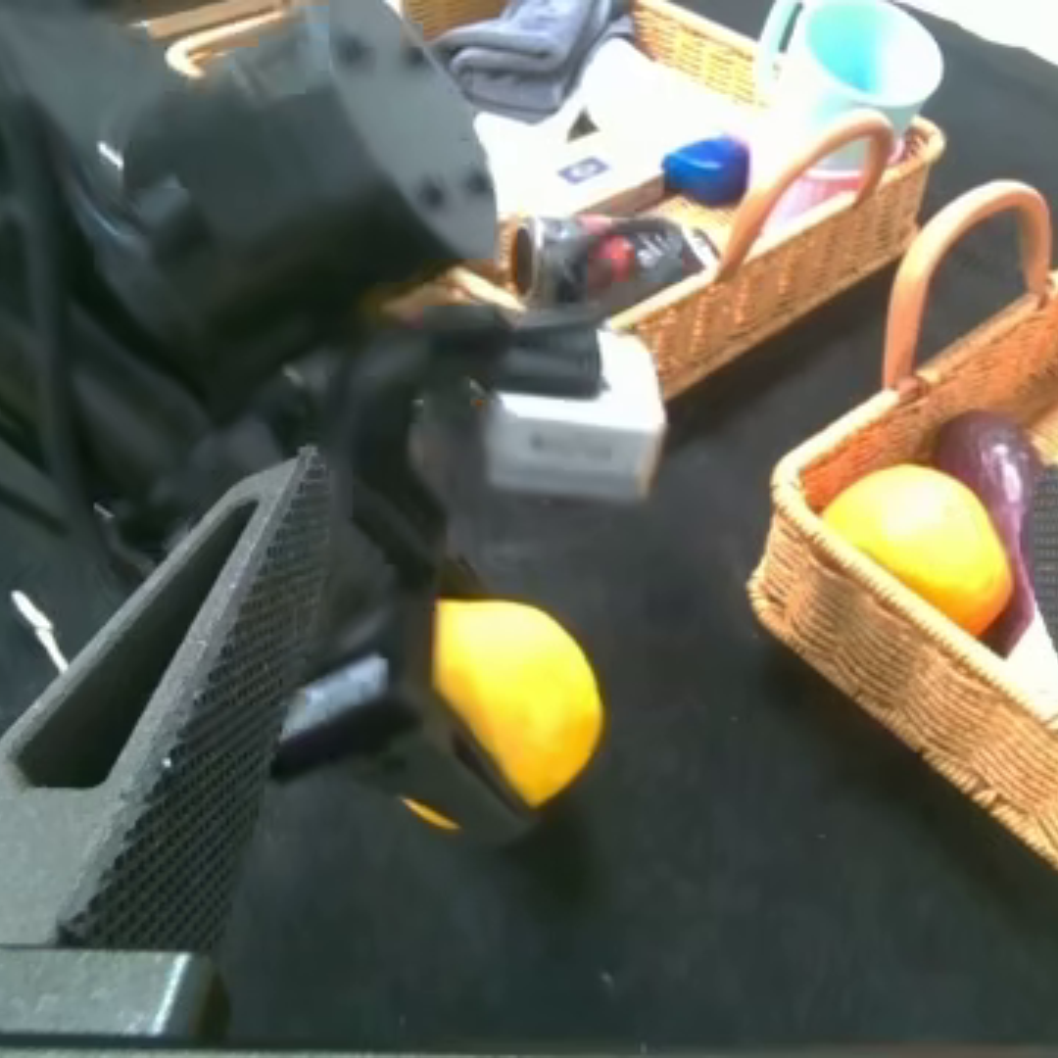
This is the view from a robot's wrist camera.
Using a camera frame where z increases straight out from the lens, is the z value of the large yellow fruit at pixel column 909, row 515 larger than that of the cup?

no

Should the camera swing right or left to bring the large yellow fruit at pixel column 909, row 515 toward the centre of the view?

right

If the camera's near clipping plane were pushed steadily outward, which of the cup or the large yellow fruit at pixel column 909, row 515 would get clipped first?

the large yellow fruit

